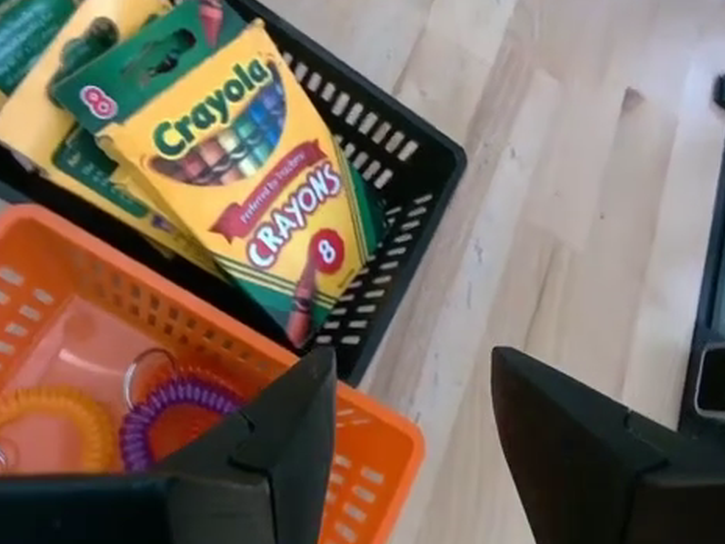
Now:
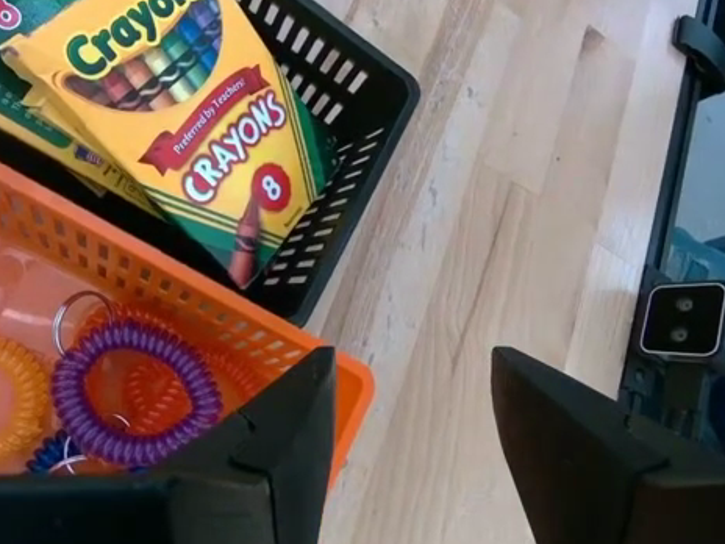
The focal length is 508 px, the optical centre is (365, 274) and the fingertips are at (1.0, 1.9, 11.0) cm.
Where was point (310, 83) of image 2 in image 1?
[362, 151]
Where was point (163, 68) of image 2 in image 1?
[233, 146]
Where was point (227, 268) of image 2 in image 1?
[284, 327]
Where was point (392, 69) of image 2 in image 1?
[440, 140]
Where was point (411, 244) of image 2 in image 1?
[457, 303]
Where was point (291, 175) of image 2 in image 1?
[345, 239]
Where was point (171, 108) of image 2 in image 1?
[239, 182]
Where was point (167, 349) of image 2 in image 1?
[227, 405]
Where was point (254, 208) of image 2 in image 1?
[311, 271]
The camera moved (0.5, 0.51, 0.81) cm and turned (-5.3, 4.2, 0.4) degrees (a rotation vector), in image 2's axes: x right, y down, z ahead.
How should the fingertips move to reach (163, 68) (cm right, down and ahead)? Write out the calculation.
In image 1: (233, 146)
Lens distortion: small, but there's too little parallax to triangulate reliably
Depth ≈ 15.4 cm
Right of the camera = (x - centre x) · depth / focal length = (163 - 365) · 15.4 / 508 = -6.1 cm
Down from the camera = (y - centre y) · depth / focal length = (68 - 274) · 15.4 / 508 = -6.2 cm
Offset = (right, down, depth) - fingertips = (-6.1, -6.2, 15.4) - (1.0, 1.9, 11.0) = (-7.1, -8.1, 4.4) cm
Between the fingers? no
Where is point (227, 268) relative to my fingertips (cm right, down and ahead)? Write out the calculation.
In image 1: (284, 327)
Lens distortion: small
Corrected for the turn = (284, 327) rotated by (5.3, -4.2, -0.4) degrees = (246, 281)
Parallax in x = 246 - 227 = 19 px
Pixels from centre = 246 - 365 = -119 px
Depth = (focal length · move right - pixels from centre · move ahead) / parallax = (508 · 0.5 - (-119) · 0.81) / 19 = (254 - (-96.39)) / 19 = 350.39 / 19 = 18.4 cm
Right of the camera = (x - centre x) · depth / focal length = (227 - 365) · 18.4 / 508 = -5.0 cm
Down from the camera = (y - centre y) · depth / focal length = (268 - 274) · 18.4 / 508 = -0.2 cm
Offset = (right, down, depth) - fingertips = (-5.0, -0.2, 18.4) - (1.0, 1.9, 11.0) = (-6.0, -2.1, 7.4) cm
Between the fingers? no
